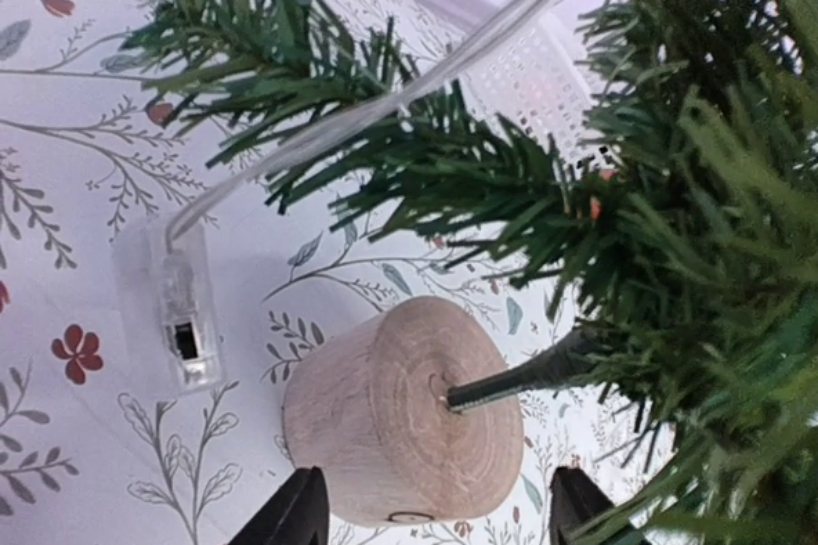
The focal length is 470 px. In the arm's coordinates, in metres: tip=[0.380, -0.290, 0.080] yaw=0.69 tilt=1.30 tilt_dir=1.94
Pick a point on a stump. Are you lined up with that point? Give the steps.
Stump: at (401, 411)
Where the gripper would land if it went straight down: (267, 511)
Gap right in the picture ≈ 0.014 m
Gap up in the picture ≈ 0.031 m
Picture right, in the arm's axes = (cos(yaw), sin(yaw)) = (cos(0.69), sin(0.69)) = (0.771, 0.637)
Picture up, in the arm's axes = (-sin(yaw), cos(yaw)) = (-0.637, 0.771)
Move = gap right × picture right + gap up × picture up = 0.014 × (0.771, 0.637) + 0.031 × (-0.637, 0.771) = (-0.009, 0.033) m
Goal = tip + move = (0.380, -0.290) + (-0.009, 0.033) = (0.371, -0.257) m
Distance to move = √((-0.009)² + 0.033²) = 0.034 m
Lined up (within 0.02 m)? 0.034 ≥ 0.02, so no
